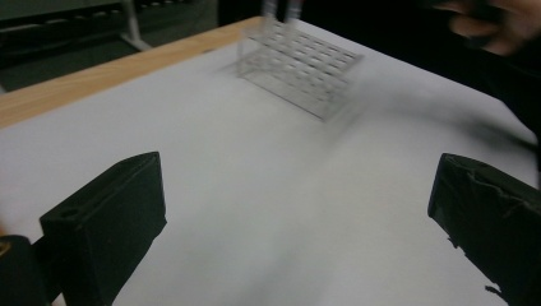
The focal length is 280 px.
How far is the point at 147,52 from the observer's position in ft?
1.578

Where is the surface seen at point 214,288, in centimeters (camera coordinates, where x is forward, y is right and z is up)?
(20.7, -4.2, -10.1)

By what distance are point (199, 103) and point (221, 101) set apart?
29mm

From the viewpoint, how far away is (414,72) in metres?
0.527

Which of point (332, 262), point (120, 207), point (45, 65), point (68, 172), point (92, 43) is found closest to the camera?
point (120, 207)

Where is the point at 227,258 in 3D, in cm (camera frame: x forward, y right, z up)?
(22.4, -3.5, -8.5)

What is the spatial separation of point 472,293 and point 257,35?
371 mm

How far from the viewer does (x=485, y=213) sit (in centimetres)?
6.8

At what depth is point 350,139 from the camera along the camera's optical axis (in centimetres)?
35.6

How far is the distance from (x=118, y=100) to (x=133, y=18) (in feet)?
5.051

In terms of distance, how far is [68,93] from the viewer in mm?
374

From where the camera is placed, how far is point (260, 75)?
0.420 m

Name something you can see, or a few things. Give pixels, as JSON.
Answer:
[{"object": "clear rack", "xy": [296, 63]}]

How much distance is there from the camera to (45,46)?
1548mm

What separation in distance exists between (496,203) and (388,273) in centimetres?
19.8

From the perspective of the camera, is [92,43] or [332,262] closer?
[332,262]

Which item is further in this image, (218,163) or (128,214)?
(218,163)

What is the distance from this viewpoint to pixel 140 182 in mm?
74
